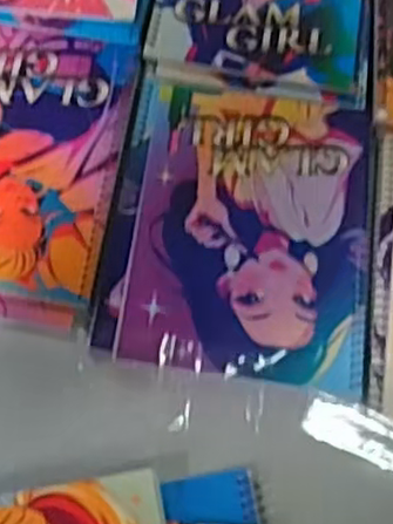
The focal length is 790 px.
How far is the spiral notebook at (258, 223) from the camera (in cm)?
50.8
